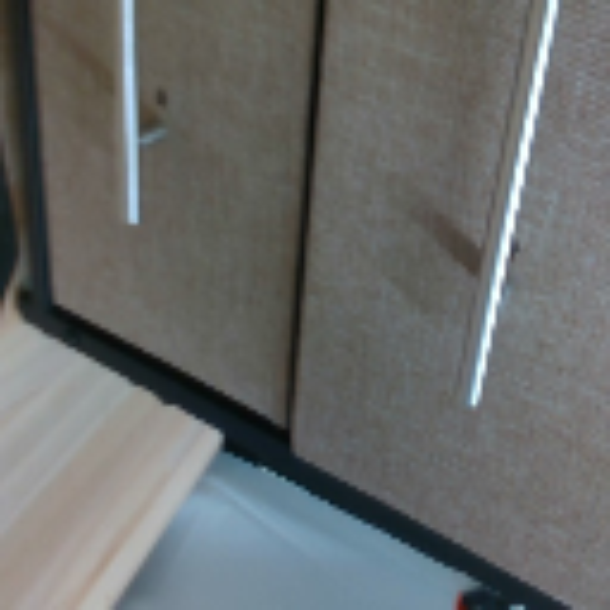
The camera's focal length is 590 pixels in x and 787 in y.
Q1. What depth does the camera see the woven panels at 407,264 at, in cm? Number only. Write "None" for anything that's not in the picture.
A1. 30.7

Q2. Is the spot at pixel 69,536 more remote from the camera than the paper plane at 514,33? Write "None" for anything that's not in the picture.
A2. None

Q3. What's the distance from my viewpoint to the spot at pixel 288,54, in cm? Number only.
A3. 31.2

Q4. the depth at the spot at pixel 111,579, in cm? Number only.
A4. 64.3

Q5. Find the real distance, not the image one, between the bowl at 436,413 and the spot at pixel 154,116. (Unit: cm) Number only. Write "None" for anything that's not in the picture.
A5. None

